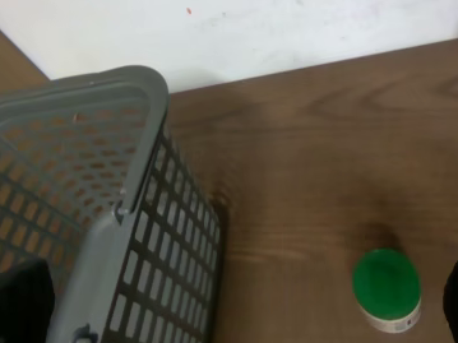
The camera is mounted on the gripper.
<question>Say whether the green-lidded jar is less than 30 inches from the pincer tips. Reply YES or NO.</question>
<answer>YES</answer>
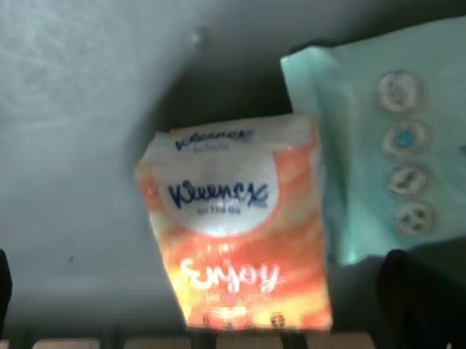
<question>Say whether the packet near <228, 173> is less than 2 inches from the pincer tips. Reply YES or NO.</question>
<answer>YES</answer>
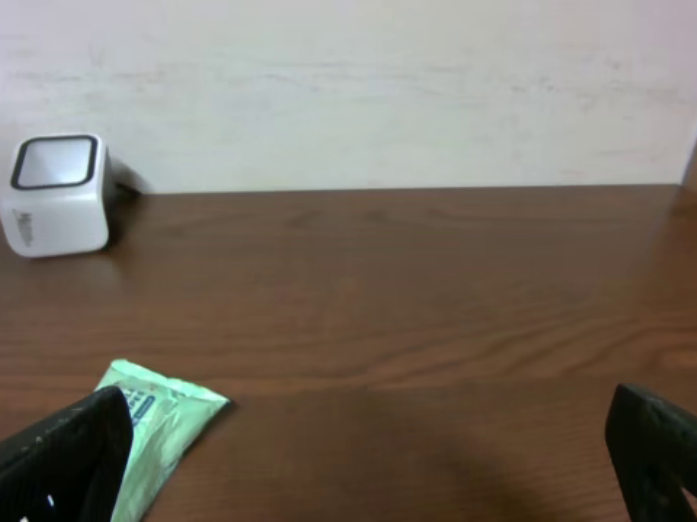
<question>Say whether the packet is less than 20 inches from the pincer tips. Reply YES or NO.</question>
<answer>YES</answer>
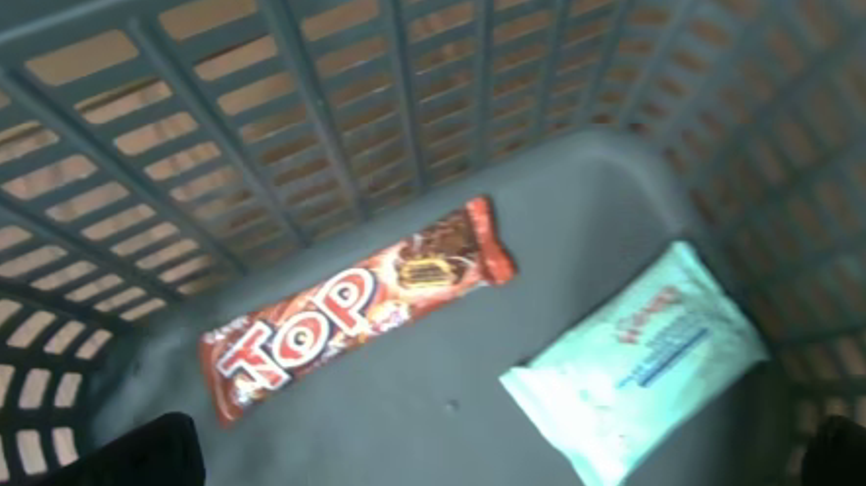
<question>Say whether the grey basket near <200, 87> is less than 9 inches from the pincer tips. Reply YES or NO.</question>
<answer>YES</answer>
